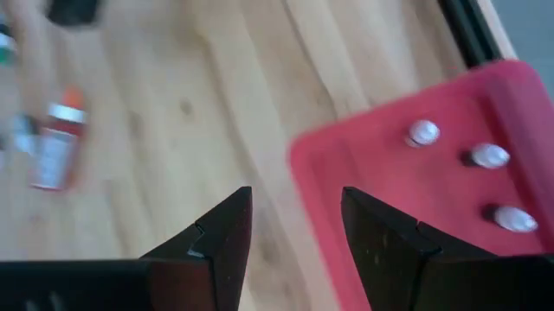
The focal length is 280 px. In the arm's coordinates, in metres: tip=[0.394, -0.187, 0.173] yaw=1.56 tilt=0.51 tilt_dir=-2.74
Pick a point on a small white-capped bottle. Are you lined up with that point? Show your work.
Small white-capped bottle: pixel (424, 134)
Going straight down, the gripper lands at: (324, 190)
Gap right in the picture: about 0.082 m
Gap up in the picture: about 0.047 m
Picture right, in the arm's axes = (cos(yaw), sin(yaw)) = (cos(1.56), sin(1.56)) = (0.011, 1.000)
Picture up, in the arm's axes = (-sin(yaw), cos(yaw)) = (-1.000, 0.011)
Move = gap right * picture right + gap up * picture up = 0.082 * (0.011, 1.000) + 0.047 * (-1.000, 0.011) = (-0.046, 0.083) m
Goal = tip + move = (0.394, -0.187) + (-0.046, 0.083) = (0.348, -0.104) m
Length of the move = sqrt((-0.046)^2 + 0.083^2) = 0.095 m
Lined up (within 0.02 m)? 0.095 >= 0.02, so no
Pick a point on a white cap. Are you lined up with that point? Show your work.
White cap: pixel (512, 218)
Going straight down, the gripper lands at: (324, 190)
Gap right in the picture: about 0.145 m
Gap up in the picture: about -0.020 m
Picture right, in the arm's axes = (cos(yaw), sin(yaw)) = (cos(1.56), sin(1.56)) = (0.011, 1.000)
Picture up, in the arm's axes = (-sin(yaw), cos(yaw)) = (-1.000, 0.011)
Move = gap right * picture right + gap up * picture up = 0.145 * (0.011, 1.000) + (-0.020) * (-1.000, 0.011) = (0.022, 0.145) m
Goal = tip + move = (0.394, -0.187) + (0.022, 0.145) = (0.416, -0.042) m
Length of the move = sqrt(0.022^2 + 0.145^2) = 0.147 m
Lined up (within 0.02 m)? 0.147 >= 0.02, so no
